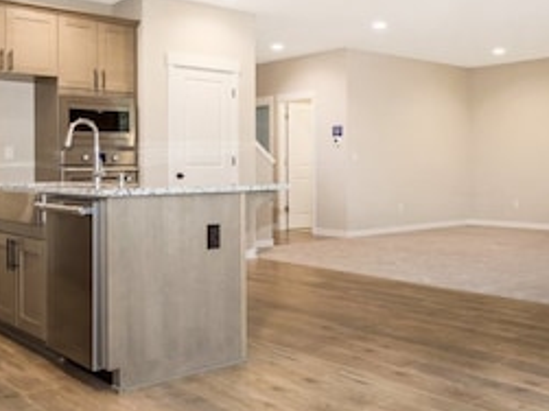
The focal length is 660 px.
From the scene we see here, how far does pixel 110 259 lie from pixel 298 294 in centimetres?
253

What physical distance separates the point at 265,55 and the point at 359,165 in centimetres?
236

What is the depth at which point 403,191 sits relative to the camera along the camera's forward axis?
34.3ft

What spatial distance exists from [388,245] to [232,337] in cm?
531

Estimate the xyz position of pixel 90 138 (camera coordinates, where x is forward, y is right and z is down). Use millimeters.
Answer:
(6431, -1734, -631)

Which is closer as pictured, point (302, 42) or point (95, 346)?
point (95, 346)

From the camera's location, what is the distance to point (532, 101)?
10.6 m

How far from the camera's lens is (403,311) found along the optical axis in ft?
15.1

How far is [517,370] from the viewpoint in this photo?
322 centimetres

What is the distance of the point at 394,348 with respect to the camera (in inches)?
145

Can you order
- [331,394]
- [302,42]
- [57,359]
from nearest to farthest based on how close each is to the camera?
[331,394] < [57,359] < [302,42]

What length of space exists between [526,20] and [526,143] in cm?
314

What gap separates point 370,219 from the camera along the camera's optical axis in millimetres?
9996

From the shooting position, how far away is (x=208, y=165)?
7308mm

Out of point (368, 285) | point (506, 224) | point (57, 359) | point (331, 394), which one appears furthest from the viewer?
point (506, 224)

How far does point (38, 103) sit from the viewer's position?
22.2 feet

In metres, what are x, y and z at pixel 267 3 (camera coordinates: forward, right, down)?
(7.19, -0.06, -2.17)

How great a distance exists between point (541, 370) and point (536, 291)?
2147 mm

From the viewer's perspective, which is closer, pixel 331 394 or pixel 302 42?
pixel 331 394

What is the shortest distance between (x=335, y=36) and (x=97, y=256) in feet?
21.7

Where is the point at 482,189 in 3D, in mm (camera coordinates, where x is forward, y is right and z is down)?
(11398, 3640, -281)

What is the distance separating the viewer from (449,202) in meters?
11.2

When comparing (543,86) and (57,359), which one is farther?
(543,86)
